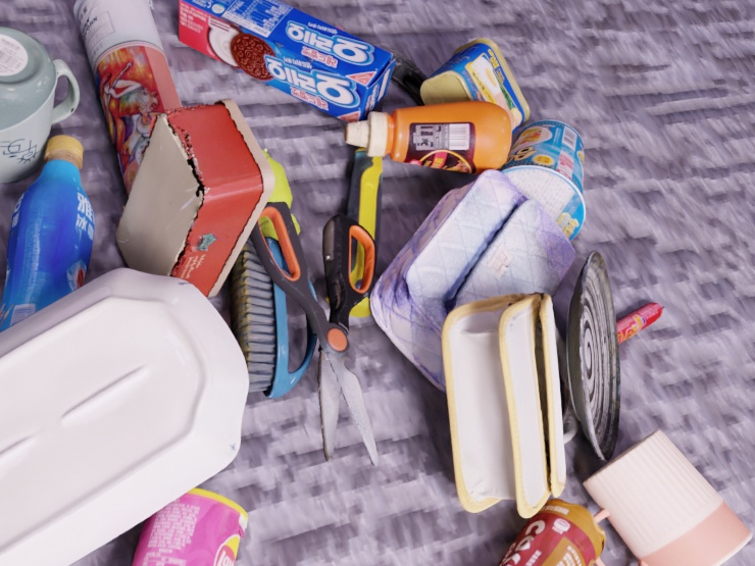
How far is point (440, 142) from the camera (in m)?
0.830
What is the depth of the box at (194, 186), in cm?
71.4
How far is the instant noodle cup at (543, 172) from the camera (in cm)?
91.4
